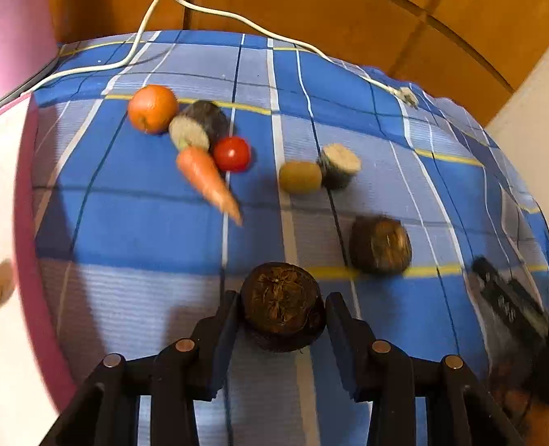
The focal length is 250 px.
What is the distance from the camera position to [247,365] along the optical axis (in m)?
0.108

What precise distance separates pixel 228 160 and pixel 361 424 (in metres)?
0.179

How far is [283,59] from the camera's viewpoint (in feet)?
0.917

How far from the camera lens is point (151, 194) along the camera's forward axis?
0.144 metres

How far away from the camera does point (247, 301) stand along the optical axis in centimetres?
10.5

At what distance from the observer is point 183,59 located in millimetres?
237

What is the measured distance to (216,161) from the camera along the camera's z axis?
0.514 feet

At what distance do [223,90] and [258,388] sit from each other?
24.4 cm

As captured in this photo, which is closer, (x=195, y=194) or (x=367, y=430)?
(x=367, y=430)

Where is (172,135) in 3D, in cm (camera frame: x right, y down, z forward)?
(-7.2, -6.1, 15.8)

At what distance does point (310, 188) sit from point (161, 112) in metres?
0.119

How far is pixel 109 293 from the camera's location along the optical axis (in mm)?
107

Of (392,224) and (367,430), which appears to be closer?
(367,430)

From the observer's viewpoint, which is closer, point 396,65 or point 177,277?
point 177,277

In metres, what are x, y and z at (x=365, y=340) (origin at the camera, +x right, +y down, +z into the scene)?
(0.031, 0.040, 0.076)

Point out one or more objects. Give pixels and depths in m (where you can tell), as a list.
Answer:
- carrot (208, 180): 0.146 m
- kiwi (300, 177): 0.162 m
- white cord (238, 17)
- blue checked cloth (141, 212): 0.136 m
- tomato (232, 154): 0.156 m

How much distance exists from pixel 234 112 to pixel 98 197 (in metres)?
0.134

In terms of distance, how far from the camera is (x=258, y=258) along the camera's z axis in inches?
5.59
